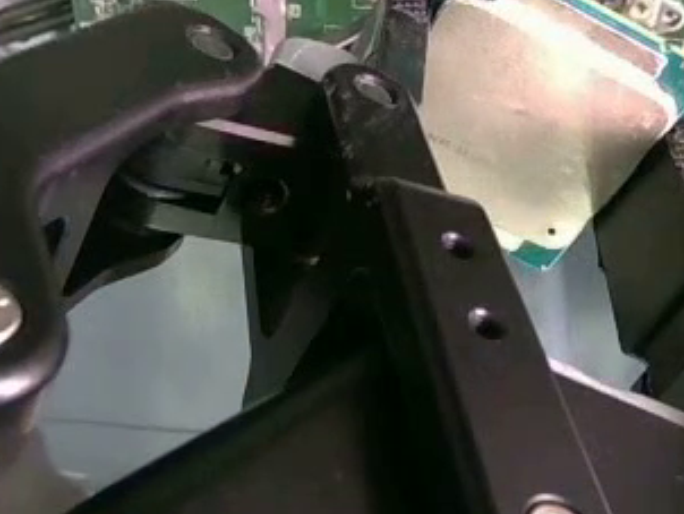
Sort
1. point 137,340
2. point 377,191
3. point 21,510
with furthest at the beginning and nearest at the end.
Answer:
1. point 137,340
2. point 377,191
3. point 21,510

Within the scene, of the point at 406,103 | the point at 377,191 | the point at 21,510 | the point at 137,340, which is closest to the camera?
the point at 21,510

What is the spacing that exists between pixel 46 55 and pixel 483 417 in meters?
0.058

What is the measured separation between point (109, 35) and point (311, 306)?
0.122 ft

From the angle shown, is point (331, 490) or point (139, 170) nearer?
point (331, 490)

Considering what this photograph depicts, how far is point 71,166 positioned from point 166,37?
2.4 cm

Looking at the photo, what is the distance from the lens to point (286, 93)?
4.55 inches

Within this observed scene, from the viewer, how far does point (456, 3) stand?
0.132m

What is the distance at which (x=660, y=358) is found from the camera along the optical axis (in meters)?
0.121

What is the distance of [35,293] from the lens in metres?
0.073

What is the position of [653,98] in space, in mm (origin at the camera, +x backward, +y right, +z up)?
(-132, 48, 24)

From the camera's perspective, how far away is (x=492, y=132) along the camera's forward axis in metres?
0.143

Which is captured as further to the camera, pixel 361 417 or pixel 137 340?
pixel 137 340

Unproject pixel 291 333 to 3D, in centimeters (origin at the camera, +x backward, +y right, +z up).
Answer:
(-10.4, -0.5, -0.8)

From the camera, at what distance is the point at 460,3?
13.1 centimetres

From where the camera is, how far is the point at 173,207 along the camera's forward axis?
113 millimetres

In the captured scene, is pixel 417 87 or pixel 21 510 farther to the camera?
pixel 417 87

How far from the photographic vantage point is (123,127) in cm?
9.2

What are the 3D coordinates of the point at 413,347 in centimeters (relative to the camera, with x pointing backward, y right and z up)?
(-7.9, 0.6, -0.8)

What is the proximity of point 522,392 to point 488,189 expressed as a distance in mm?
78

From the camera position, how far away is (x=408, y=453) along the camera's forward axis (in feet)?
0.248

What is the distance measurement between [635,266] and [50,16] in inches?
9.39

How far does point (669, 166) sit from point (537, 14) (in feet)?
0.103
